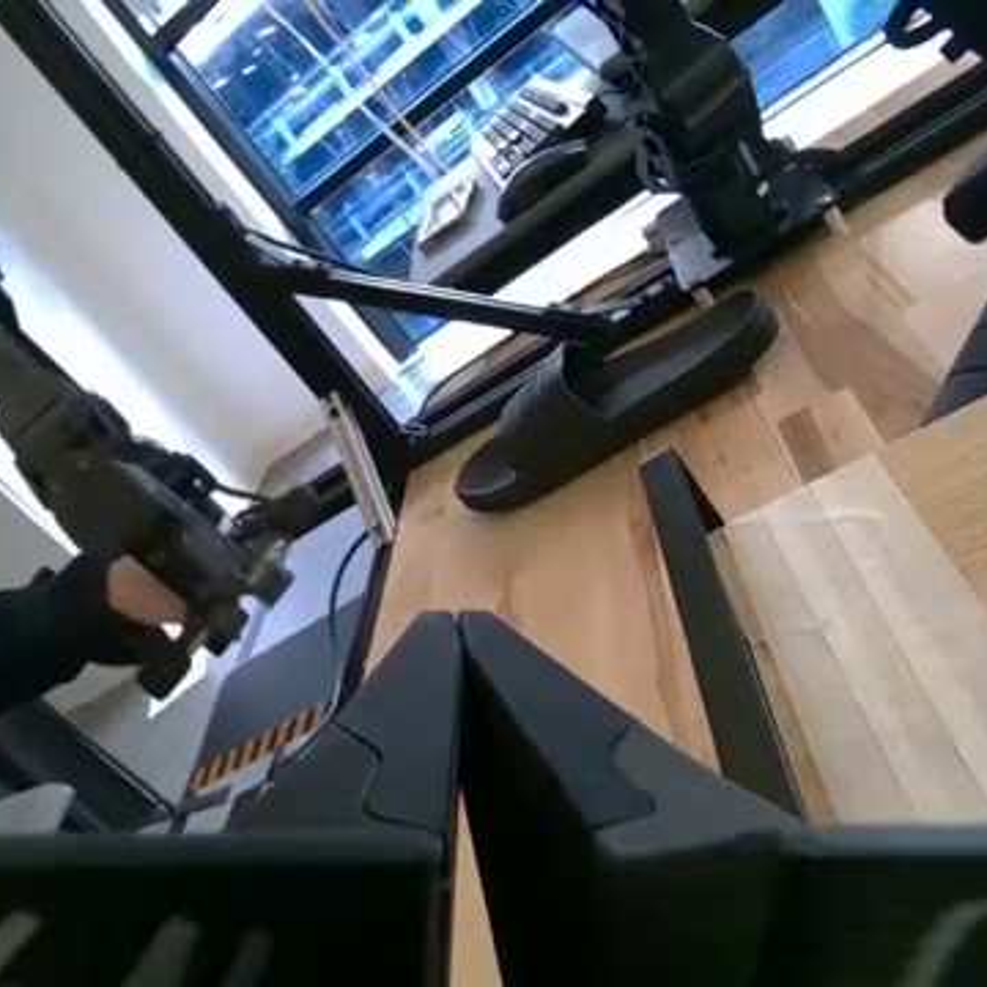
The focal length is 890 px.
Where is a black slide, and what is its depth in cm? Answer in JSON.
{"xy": [590, 401], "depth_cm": 66.0}
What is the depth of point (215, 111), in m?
3.46
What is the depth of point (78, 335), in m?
3.44
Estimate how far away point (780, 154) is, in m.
0.70
